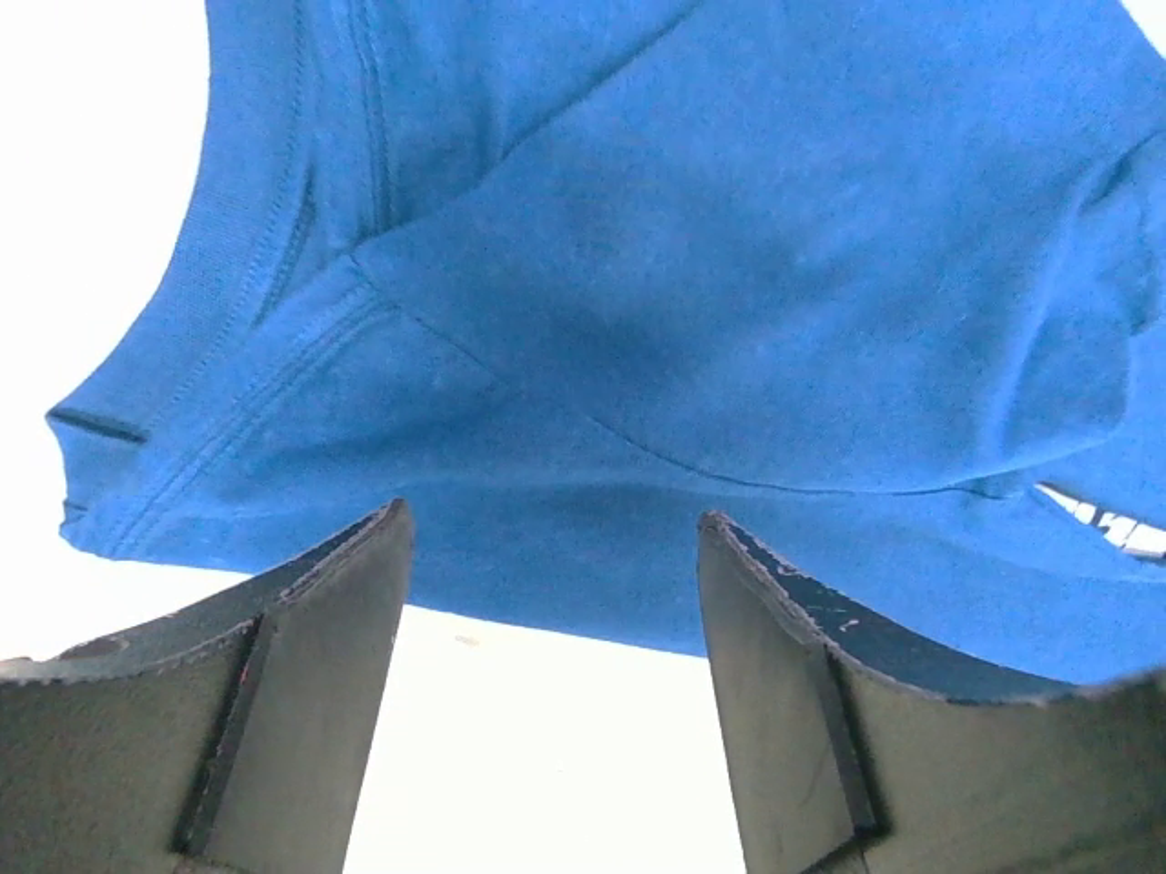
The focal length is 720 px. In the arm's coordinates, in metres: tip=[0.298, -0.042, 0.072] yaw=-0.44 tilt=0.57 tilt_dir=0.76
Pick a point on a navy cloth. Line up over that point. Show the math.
Navy cloth: at (576, 277)
Where the gripper would land: (521, 449)
Offset right in the image ≈ 0.015 m
Offset up in the image ≈ 0.045 m
Image right, in the arm's axes = (cos(yaw), sin(yaw)) = (cos(-0.44), sin(-0.44)) = (0.905, -0.426)
Image up, in the arm's axes = (-sin(yaw), cos(yaw)) = (0.426, 0.905)
Move = offset right · image right + offset up · image up = 0.015 · (0.905, -0.426) + 0.045 · (0.426, 0.905) = (0.033, 0.034) m
Goal = tip + move = (0.298, -0.042) + (0.033, 0.034) = (0.331, -0.008) m
Length of the move = √(0.033² + 0.034²) = 0.047 m
Lined up before moving (within 0.02 m)? 0.047 ≥ 0.02, so no
